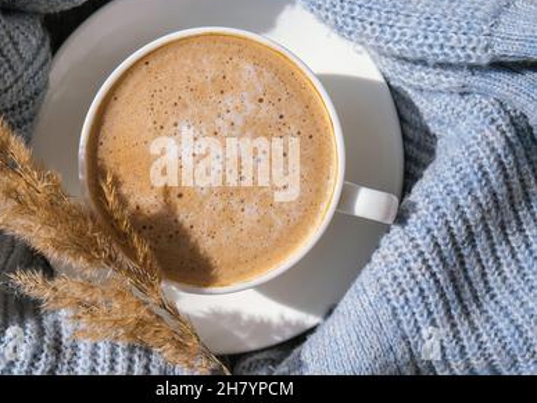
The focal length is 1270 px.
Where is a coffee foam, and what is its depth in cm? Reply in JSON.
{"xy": [219, 113], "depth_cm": 48.7}
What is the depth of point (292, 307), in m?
0.523
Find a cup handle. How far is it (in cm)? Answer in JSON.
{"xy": [368, 203], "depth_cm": 47.9}
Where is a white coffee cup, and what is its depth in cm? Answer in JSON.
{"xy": [340, 191], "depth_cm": 47.8}
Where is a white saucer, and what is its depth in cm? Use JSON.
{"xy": [343, 86], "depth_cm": 51.8}
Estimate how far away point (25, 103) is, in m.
0.501
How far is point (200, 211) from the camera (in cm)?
48.8
